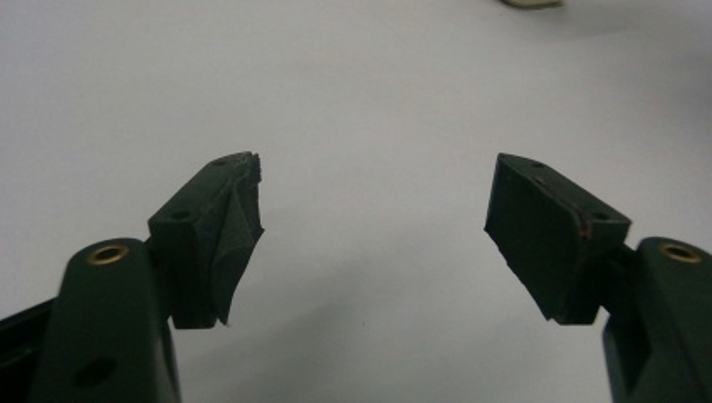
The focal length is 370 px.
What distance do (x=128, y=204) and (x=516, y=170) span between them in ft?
0.463

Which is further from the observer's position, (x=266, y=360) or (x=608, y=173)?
(x=608, y=173)

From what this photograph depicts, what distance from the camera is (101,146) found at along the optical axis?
0.159 metres

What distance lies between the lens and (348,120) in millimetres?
195

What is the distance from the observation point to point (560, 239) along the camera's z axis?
0.262 ft

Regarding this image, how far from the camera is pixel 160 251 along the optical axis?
74 millimetres

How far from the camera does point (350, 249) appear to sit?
0.481 ft

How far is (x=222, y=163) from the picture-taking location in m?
0.098

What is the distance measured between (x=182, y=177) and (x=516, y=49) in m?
0.252

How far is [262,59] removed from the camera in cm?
21.7

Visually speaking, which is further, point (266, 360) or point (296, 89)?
point (296, 89)

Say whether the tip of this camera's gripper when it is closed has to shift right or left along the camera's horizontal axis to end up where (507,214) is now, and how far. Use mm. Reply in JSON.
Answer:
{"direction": "right", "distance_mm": 37}

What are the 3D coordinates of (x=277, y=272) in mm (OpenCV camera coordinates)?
(-29, 26, 136)

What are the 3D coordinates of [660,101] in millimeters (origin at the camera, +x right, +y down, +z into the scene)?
(218, -72, 259)

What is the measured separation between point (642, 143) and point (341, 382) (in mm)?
231

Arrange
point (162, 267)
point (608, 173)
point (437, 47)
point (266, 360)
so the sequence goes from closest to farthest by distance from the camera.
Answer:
point (162, 267), point (266, 360), point (608, 173), point (437, 47)

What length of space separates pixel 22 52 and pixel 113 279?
0.202 metres

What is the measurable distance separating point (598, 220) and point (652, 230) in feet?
0.476

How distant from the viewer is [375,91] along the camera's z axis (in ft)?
0.703

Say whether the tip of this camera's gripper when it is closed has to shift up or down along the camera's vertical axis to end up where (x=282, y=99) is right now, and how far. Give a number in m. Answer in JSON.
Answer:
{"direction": "up", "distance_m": 0.050}

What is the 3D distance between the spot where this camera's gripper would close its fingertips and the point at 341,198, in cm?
5.5

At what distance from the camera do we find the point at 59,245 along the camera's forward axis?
0.424 ft

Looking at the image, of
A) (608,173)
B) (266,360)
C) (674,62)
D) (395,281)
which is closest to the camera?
(266,360)

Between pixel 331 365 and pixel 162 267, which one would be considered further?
pixel 331 365

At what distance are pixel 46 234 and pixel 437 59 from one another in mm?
231

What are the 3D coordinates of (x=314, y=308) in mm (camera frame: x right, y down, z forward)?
(-15, 38, 130)

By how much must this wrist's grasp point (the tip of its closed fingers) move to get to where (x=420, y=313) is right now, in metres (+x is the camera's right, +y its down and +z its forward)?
(0.019, 0.046, 0.027)
